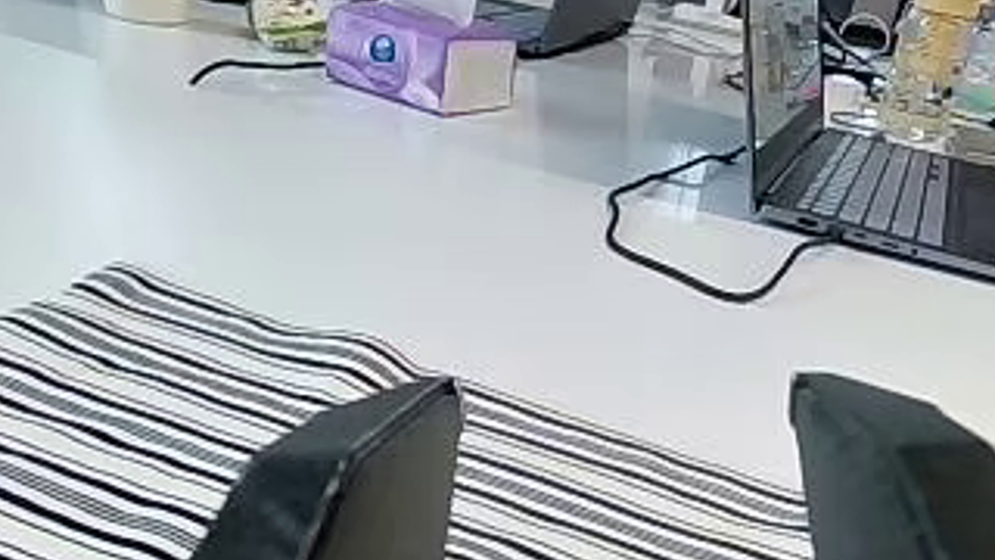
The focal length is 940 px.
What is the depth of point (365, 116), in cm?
71.3
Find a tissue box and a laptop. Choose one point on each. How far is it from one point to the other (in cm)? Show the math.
Tissue box: pixel (405, 54), depth ≈ 75.1 cm
Laptop: pixel (862, 191), depth ≈ 73.2 cm
Offset in the image plane ≈ 37.7 cm
Depth offset = 75.1 − 73.2 = 1.9 cm
Total distance = √(offset in the image plane² + depth offset²) = √(37.7² + 1.9²) = 37.7 cm
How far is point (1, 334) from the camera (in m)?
0.339
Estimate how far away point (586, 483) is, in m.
0.327
